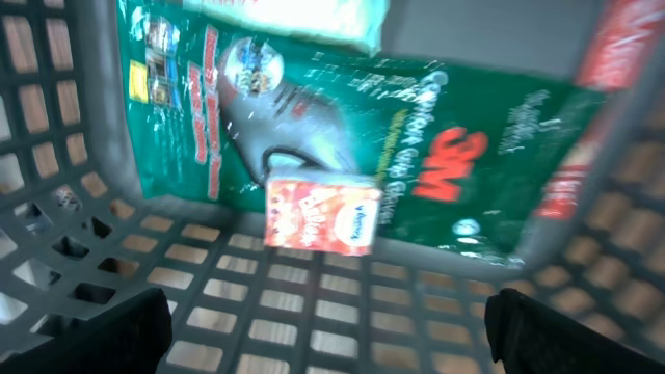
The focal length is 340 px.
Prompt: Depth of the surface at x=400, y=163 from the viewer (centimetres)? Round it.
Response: 23

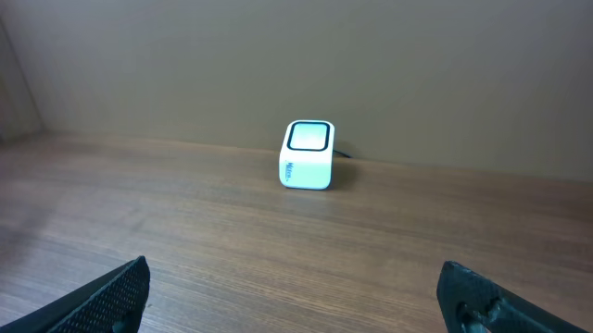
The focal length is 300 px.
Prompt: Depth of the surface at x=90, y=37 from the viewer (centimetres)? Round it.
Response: 72

